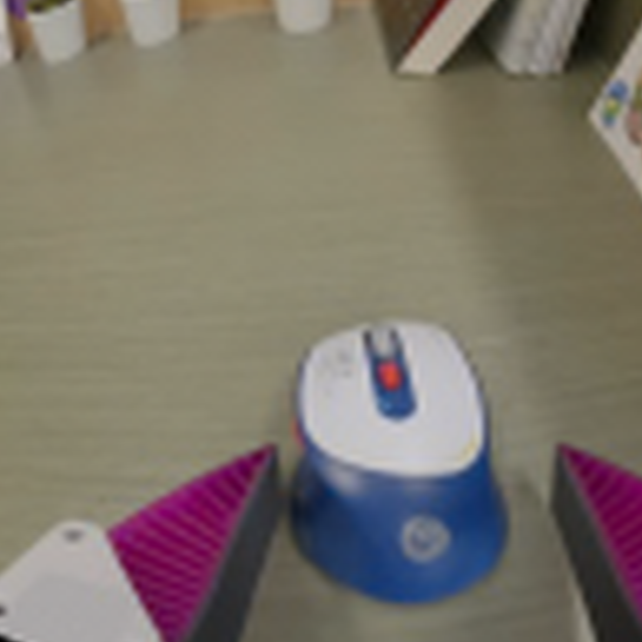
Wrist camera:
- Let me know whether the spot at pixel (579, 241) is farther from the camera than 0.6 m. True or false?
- False
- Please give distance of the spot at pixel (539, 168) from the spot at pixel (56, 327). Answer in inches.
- Approximately 11.2 in
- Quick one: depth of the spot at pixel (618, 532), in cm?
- Approximately 10.7 cm
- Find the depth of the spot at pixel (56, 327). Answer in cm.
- Approximately 27.0 cm
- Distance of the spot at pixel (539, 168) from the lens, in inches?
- Approximately 12.6 in
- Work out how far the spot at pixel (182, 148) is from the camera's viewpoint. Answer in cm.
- Approximately 36.1 cm
